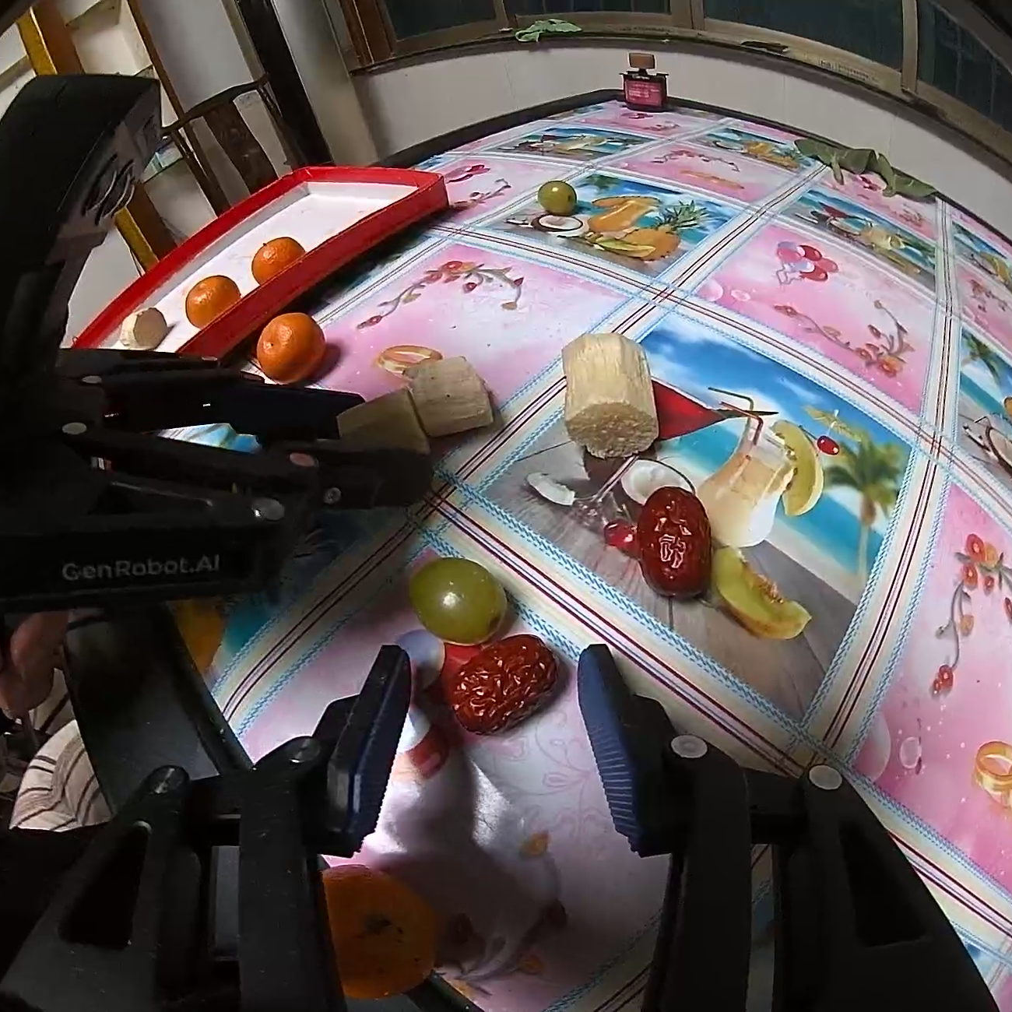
Q1. I need to know which is nearer the camera, the red date @ [675, 535] or the tray @ [338, 212].
A1. The red date.

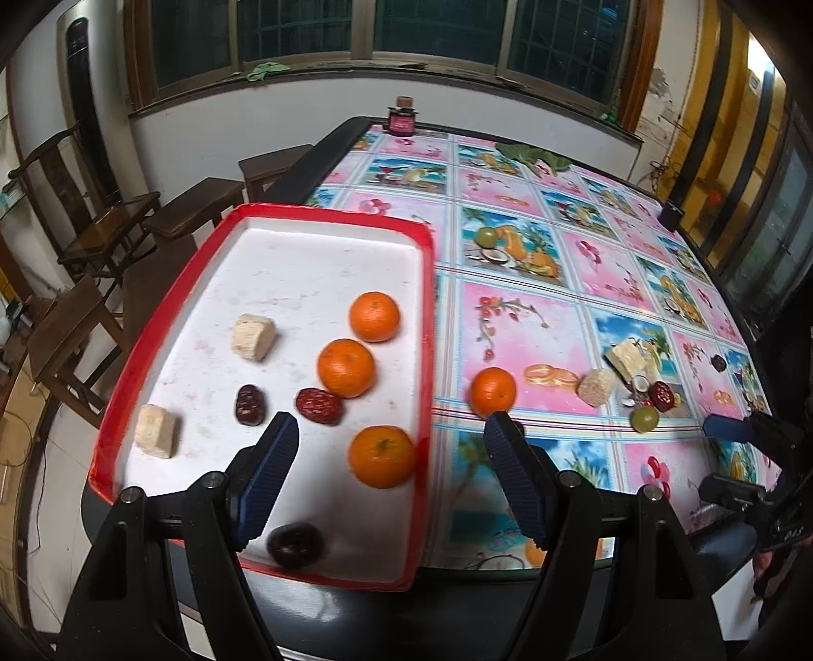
Q2. I need to know which is nearer the camera, the dark red date @ [323, 407] or the tray.
A2. The dark red date.

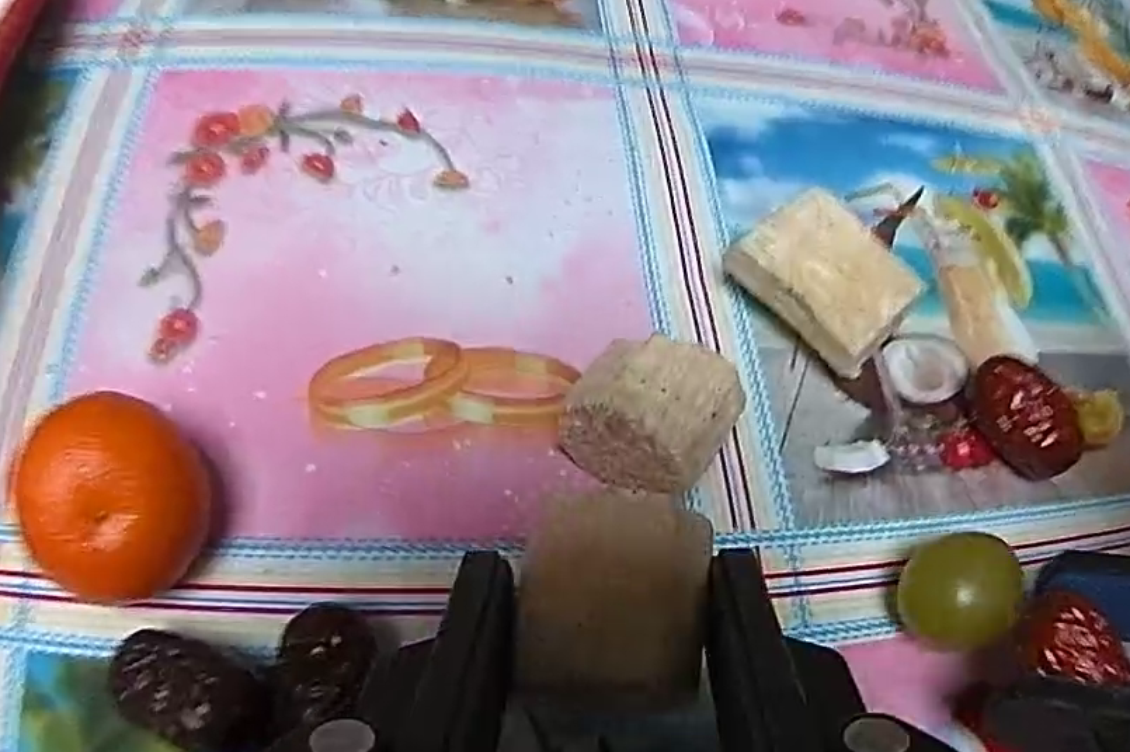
Q3. I need to know which is nearer the camera, the beige sugarcane chunk @ [816, 265] or the pale sugarcane chunk @ [652, 411].
A3. The pale sugarcane chunk.

